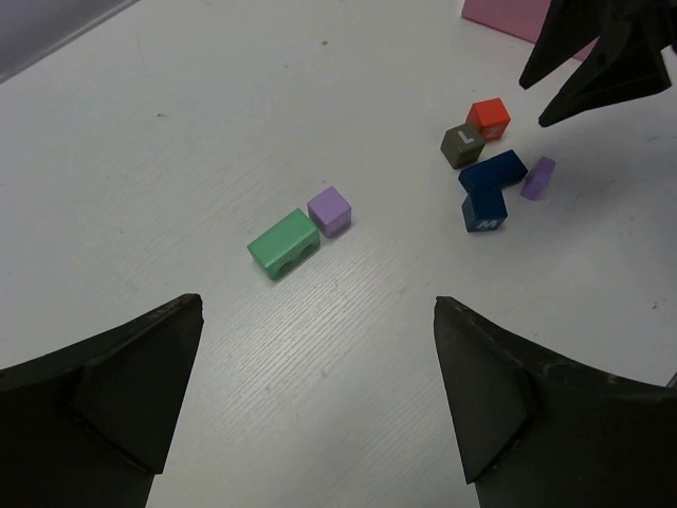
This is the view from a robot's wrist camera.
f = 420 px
<question>Where the purple cube seen at (330, 212) currently is, that's where the green block seen at (290, 242) should go; what's the move in the camera's left/right, up/down and forward/back directions?
(A) 35 mm right / 28 mm down / 8 mm forward
(B) 35 mm right / 28 mm up / 8 mm forward
(C) 35 mm left / 28 mm down / 8 mm forward
(D) 35 mm left / 28 mm up / 8 mm forward</question>
<answer>(B)</answer>
<question>What horizontal direction, left or right, takes the blue cube seen at (485, 212) to the purple cube seen at (330, 212) in this picture?
(A) left
(B) right</question>
<answer>(A)</answer>
